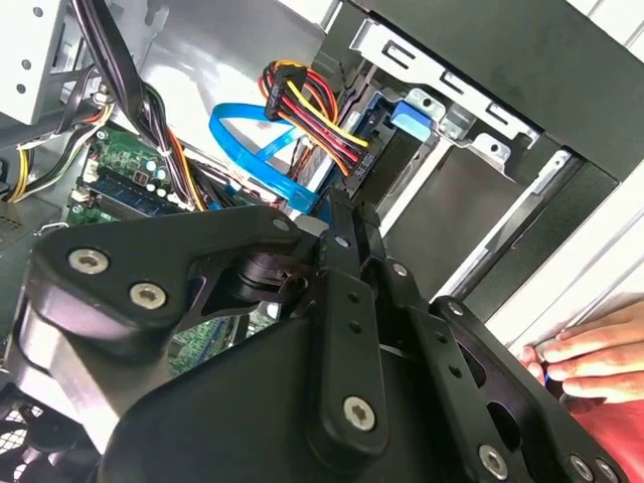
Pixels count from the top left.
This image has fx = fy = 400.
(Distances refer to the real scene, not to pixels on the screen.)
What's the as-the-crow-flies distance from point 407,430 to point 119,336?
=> about 5.6 centimeters
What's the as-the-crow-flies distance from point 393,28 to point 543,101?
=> about 6.2 centimeters
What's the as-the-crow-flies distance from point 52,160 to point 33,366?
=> about 31.4 centimeters
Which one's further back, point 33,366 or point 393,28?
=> point 393,28
